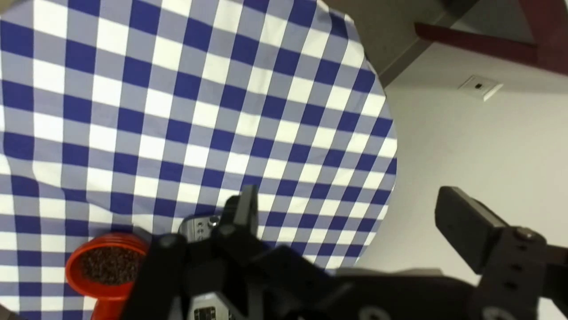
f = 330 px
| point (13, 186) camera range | 555 millimetres. |
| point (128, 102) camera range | 533 millimetres. |
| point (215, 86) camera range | 553 millimetres. |
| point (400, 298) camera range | 87 millimetres. |
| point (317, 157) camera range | 669 millimetres. |
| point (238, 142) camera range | 611 millimetres. |
